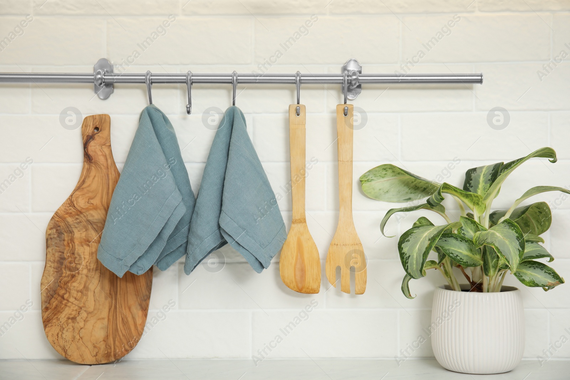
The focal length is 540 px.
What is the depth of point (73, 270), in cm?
87.8
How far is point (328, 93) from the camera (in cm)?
90.9
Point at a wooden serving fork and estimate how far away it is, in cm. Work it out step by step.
Pixel: (345, 227)
Opposite edges: (343, 104), (347, 292)
Span in the image = sqrt((347 - 343)^2 + (292 - 104)^2) = 188 px
Actual span: about 30.8 cm
Depth = focal length * actual span / span in the image = 540 * 30.8 / 188 = 88.5 cm
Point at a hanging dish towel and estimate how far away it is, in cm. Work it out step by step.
Pixel: (148, 202)
Opposite edges: (136, 273), (164, 114)
Span in the image = sqrt((164 - 136)^2 + (273 - 114)^2) = 161 px
Actual span: about 24.8 cm
Depth = focal length * actual span / span in the image = 540 * 24.8 / 161 = 83.2 cm
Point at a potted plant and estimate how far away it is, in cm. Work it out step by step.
Pixel: (475, 257)
Opposite edges: (451, 185), (504, 371)
Span in the image = sqrt((504 - 451)^2 + (371 - 185)^2) = 193 px
Actual span: about 28.9 cm
Depth = focal length * actual span / span in the image = 540 * 28.9 / 193 = 80.9 cm
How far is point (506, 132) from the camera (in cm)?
90.7
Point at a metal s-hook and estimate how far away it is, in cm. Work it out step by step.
Pixel: (345, 90)
Opposite edges: (345, 71), (346, 115)
Span in the image = sqrt((346 - 345)^2 + (115 - 71)^2) = 44 px
Actual span: about 7.3 cm
Depth = focal length * actual span / span in the image = 540 * 7.3 / 44 = 89.6 cm
